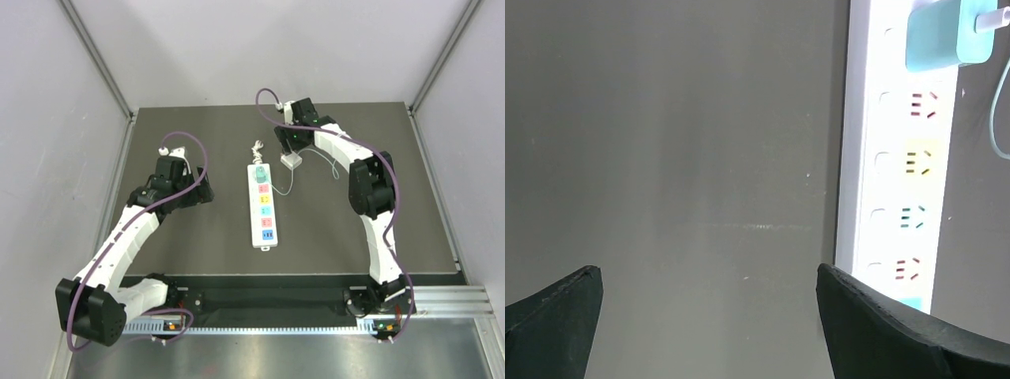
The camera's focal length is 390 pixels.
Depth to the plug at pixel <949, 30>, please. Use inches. 9.2 inches
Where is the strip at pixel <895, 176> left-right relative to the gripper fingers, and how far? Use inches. Right 5.4 inches
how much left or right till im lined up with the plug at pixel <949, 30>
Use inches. Right 5.7 inches
